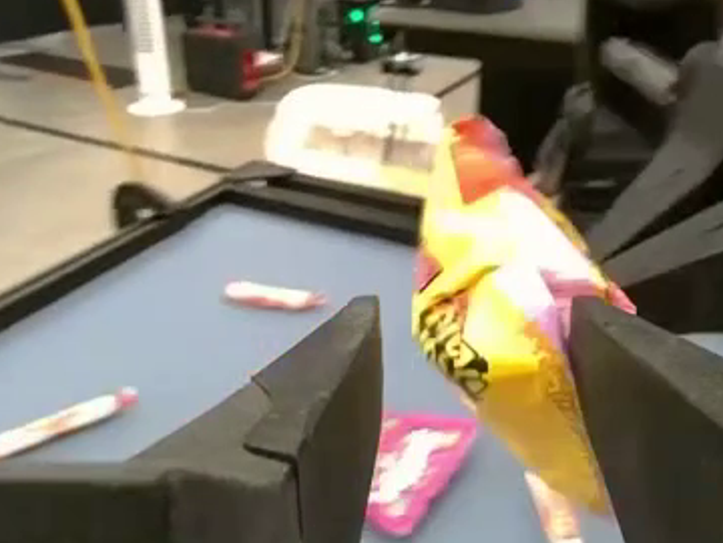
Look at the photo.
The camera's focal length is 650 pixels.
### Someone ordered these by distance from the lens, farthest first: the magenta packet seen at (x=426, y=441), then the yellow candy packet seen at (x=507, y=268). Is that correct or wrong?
correct

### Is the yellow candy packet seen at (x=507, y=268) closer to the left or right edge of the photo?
right

